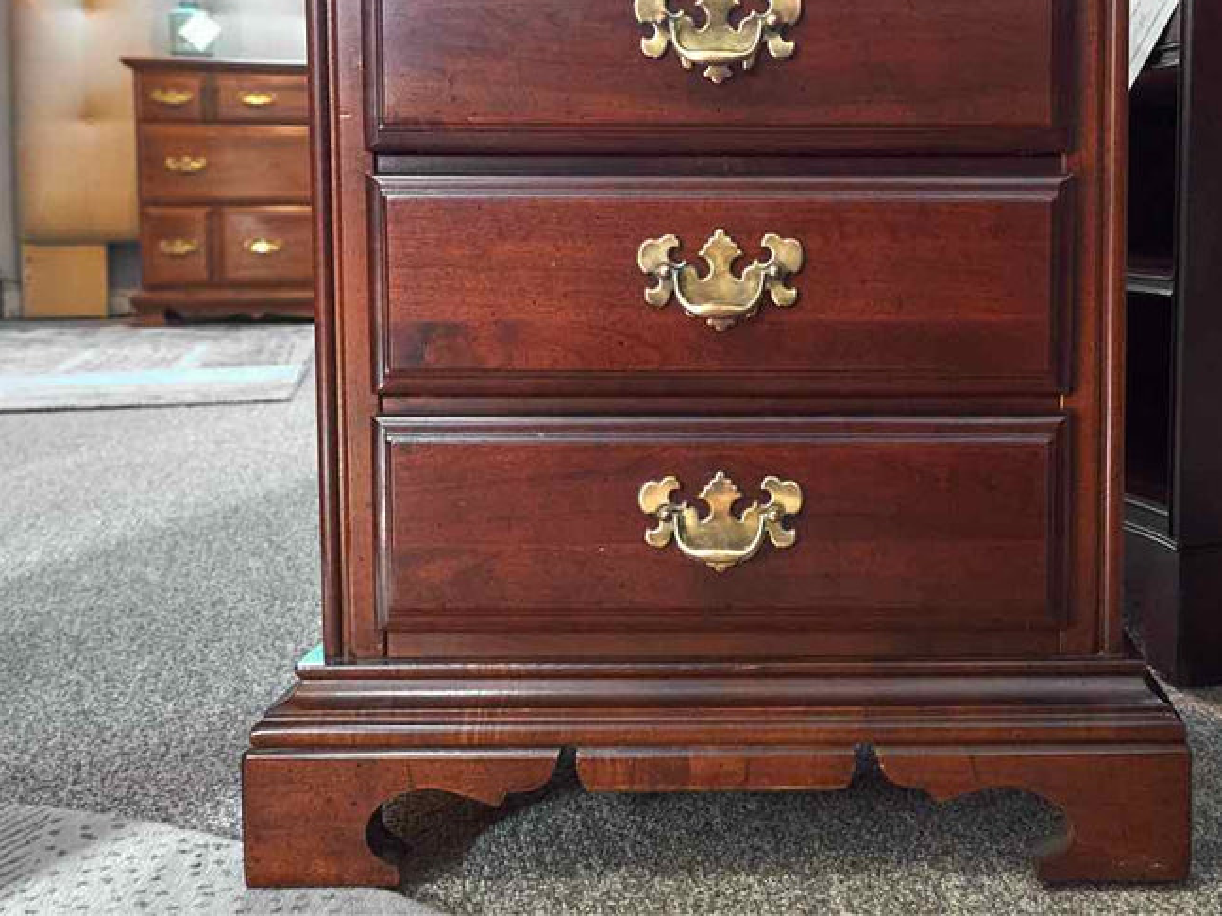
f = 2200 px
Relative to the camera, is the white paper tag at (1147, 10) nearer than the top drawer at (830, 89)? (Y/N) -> N
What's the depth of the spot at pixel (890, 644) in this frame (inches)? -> 56 in
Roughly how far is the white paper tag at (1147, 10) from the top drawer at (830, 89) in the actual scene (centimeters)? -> 50 cm
